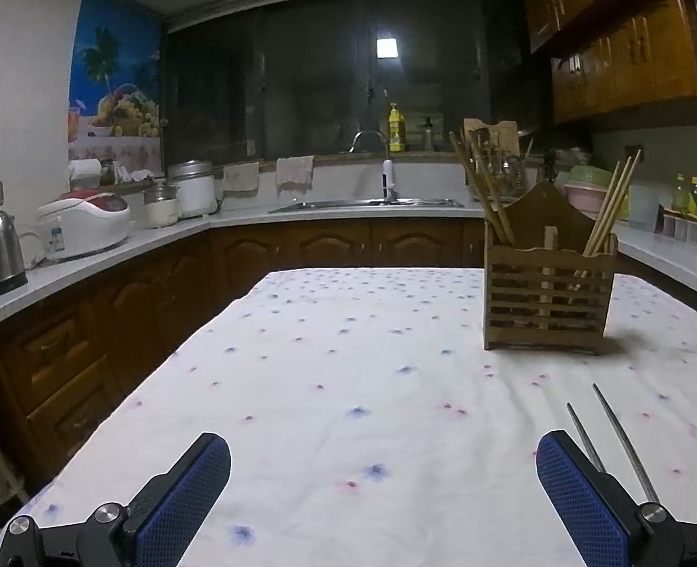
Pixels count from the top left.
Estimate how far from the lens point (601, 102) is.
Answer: ~1.176 meters
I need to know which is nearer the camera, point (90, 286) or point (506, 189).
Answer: point (90, 286)
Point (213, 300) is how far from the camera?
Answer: ~1.607 meters
